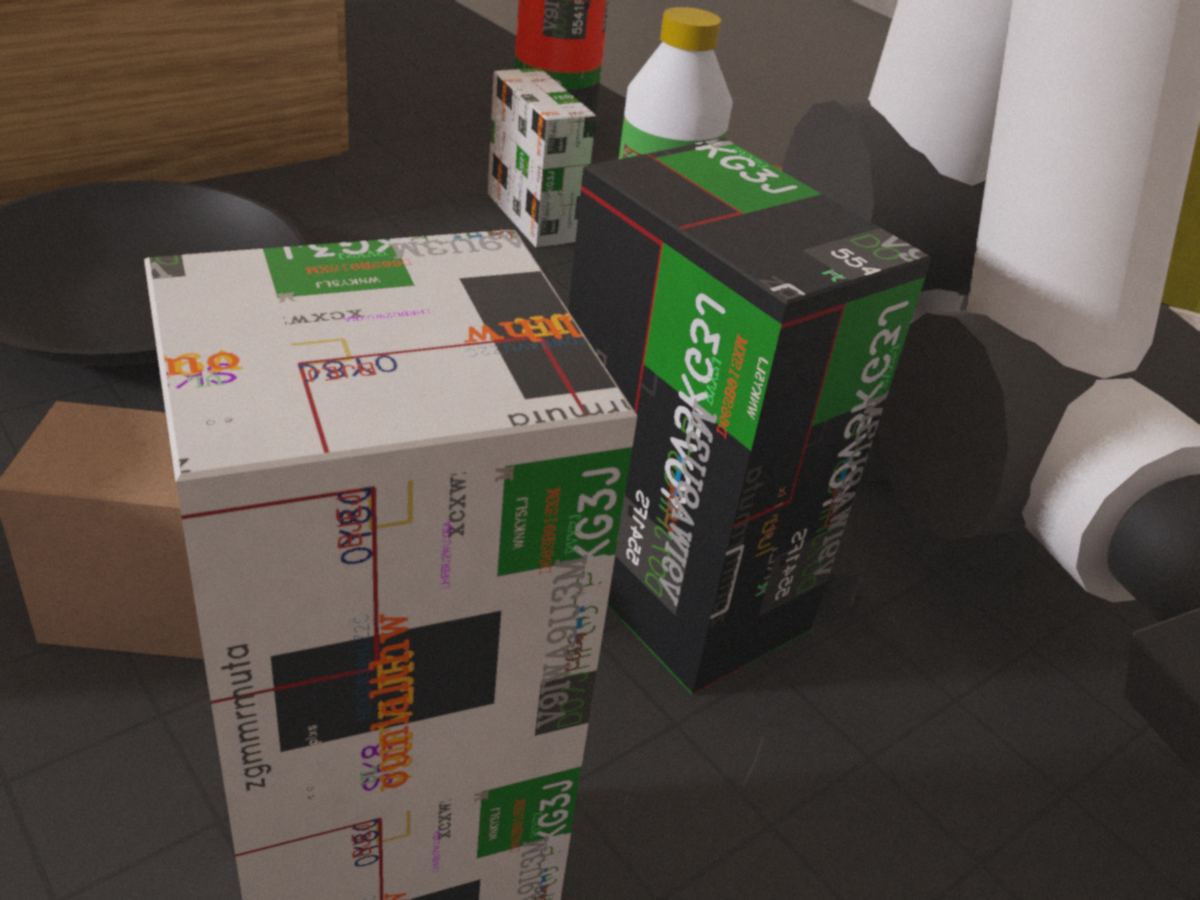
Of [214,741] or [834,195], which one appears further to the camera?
[834,195]

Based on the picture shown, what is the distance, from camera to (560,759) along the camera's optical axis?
0.796 feet

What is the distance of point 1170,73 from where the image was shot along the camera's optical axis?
1.139ft

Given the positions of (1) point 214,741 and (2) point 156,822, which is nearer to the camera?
(2) point 156,822

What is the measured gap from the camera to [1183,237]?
8.287 feet

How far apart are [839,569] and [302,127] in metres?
0.460

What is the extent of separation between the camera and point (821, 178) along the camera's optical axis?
1.540 feet

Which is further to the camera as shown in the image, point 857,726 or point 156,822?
point 857,726

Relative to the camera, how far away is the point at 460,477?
0.183 metres

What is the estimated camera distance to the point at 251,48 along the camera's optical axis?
654mm

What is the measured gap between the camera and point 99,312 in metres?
0.547

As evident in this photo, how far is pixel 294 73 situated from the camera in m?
0.678

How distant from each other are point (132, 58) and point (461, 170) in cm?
20.5

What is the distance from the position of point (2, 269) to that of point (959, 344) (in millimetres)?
452

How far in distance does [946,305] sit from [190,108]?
44.3 centimetres

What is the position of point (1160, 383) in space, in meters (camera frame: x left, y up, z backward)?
(-0.195, 0.023, -0.389)

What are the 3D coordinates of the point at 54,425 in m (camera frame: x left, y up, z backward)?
(0.181, 0.008, -0.371)

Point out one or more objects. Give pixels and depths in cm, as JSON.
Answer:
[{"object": "bowl", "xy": [100, 261], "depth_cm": 58.4}]
